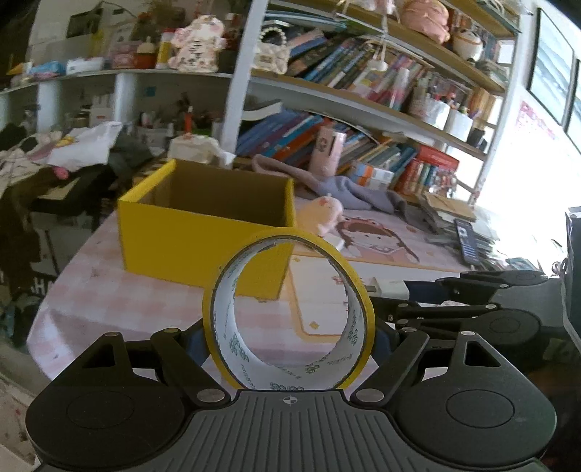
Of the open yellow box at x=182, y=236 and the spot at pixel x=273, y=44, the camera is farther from the spot at pixel x=273, y=44.
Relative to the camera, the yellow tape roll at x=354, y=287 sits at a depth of 4.5 inches.
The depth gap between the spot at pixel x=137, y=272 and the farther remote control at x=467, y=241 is 13.4 inches.
